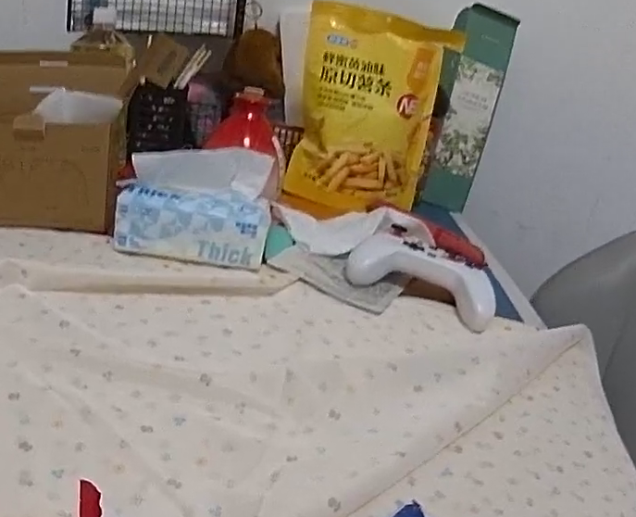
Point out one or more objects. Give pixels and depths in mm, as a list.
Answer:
- open cardboard box [31,162]: 501 mm

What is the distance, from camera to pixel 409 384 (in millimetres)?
403

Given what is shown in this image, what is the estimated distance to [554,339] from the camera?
520 millimetres

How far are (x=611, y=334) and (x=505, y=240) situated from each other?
0.424 metres

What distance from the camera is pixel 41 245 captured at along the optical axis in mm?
498

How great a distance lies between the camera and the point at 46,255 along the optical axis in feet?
1.581

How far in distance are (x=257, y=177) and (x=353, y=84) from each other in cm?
28.7

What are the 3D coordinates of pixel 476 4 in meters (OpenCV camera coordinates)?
(0.271, -0.417, 0.839)

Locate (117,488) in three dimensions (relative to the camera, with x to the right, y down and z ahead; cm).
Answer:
(-10.2, 11.7, 26.2)

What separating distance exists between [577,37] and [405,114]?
0.459 metres

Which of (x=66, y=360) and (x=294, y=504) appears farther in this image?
(x=66, y=360)

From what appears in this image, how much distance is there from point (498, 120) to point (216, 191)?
65.1 centimetres

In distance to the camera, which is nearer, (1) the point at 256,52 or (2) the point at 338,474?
(2) the point at 338,474

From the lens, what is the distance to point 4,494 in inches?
9.24

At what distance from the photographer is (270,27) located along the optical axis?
90.9 cm

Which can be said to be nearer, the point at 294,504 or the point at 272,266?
the point at 294,504

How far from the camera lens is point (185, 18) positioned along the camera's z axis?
77.4 centimetres

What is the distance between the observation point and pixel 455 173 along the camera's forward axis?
941 mm
